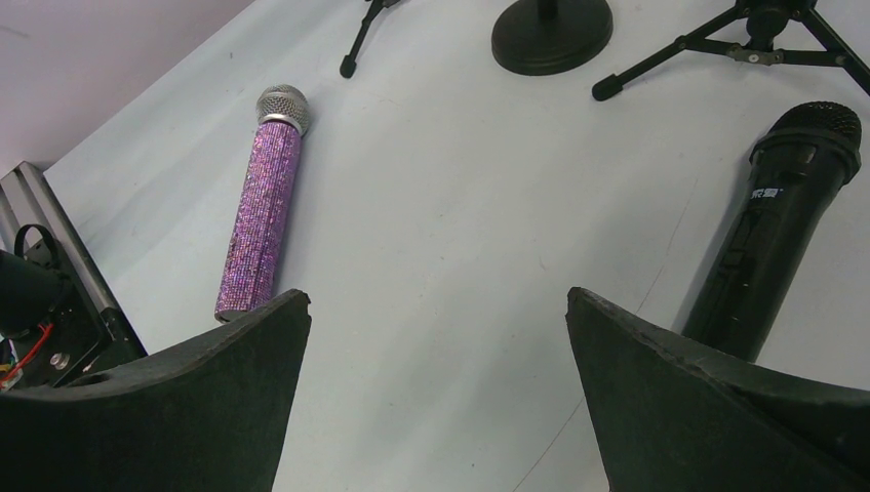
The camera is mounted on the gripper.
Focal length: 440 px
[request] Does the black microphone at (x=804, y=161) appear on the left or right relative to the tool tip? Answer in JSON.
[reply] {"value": "right"}
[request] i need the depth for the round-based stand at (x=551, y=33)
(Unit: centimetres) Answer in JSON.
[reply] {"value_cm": 39.3}
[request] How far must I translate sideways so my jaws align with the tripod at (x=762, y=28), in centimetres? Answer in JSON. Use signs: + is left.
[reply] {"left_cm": -20.8}
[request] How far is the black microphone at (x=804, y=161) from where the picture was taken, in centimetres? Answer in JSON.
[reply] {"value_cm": 23.7}
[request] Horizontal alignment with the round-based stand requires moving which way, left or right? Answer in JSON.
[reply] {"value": "right"}
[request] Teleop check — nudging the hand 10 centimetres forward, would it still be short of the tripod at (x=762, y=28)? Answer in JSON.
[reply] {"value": true}
